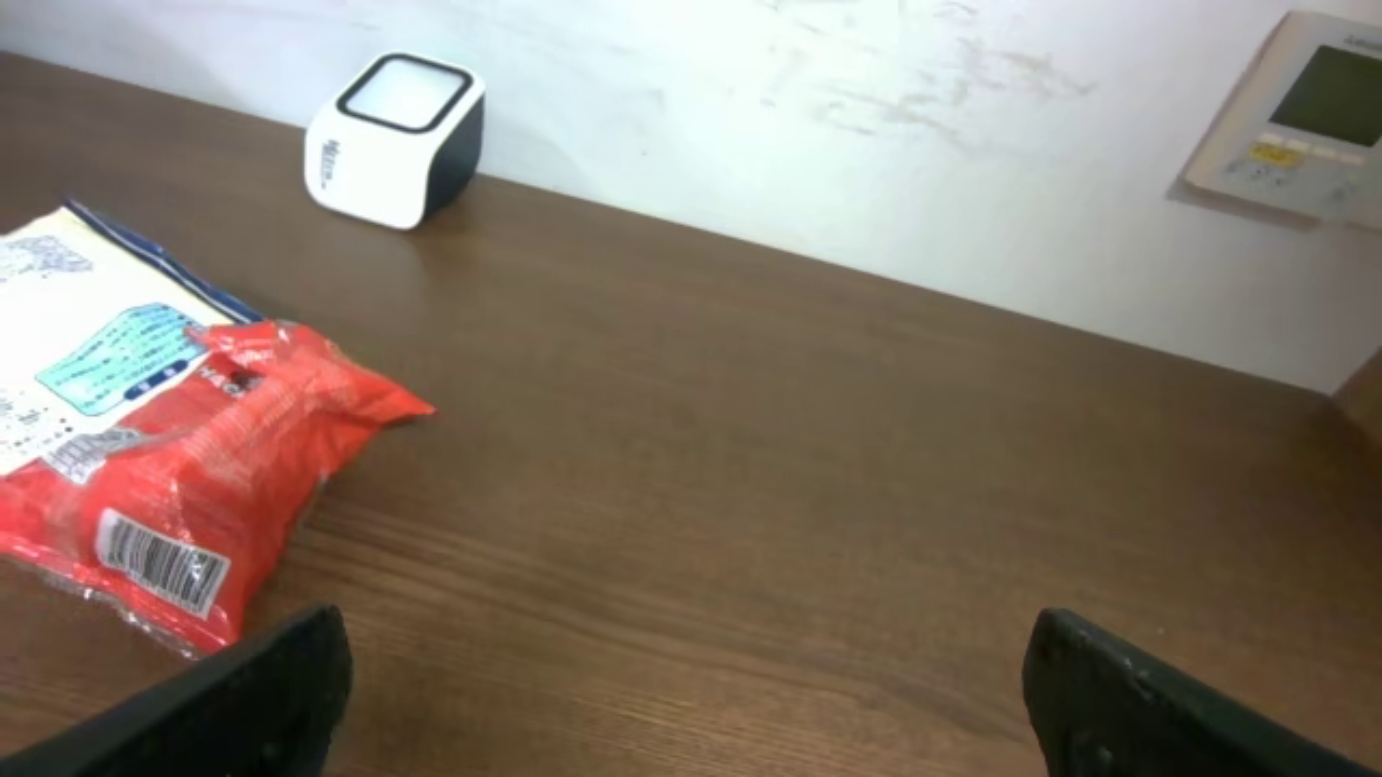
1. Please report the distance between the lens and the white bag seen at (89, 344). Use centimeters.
29.2 cm
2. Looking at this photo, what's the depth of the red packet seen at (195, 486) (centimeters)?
22.9 cm
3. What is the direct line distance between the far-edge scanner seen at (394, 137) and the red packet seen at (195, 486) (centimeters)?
32.0 cm
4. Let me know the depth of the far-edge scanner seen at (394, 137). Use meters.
0.475 m
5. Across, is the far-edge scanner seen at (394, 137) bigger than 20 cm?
No
